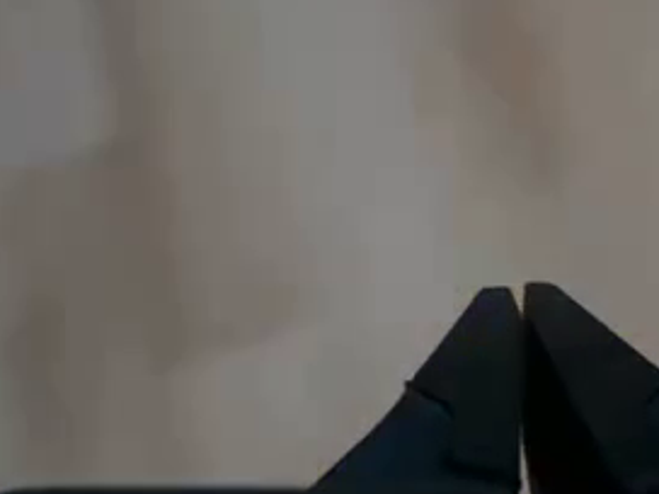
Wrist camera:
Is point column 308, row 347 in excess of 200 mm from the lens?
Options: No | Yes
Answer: Yes
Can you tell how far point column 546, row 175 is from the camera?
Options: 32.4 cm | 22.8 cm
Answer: 22.8 cm
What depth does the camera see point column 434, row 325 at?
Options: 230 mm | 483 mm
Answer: 230 mm
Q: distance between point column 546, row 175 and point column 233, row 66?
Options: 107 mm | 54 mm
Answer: 107 mm
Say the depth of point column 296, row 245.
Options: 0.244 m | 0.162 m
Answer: 0.244 m
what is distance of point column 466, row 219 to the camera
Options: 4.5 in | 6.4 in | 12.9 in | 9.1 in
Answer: 9.1 in
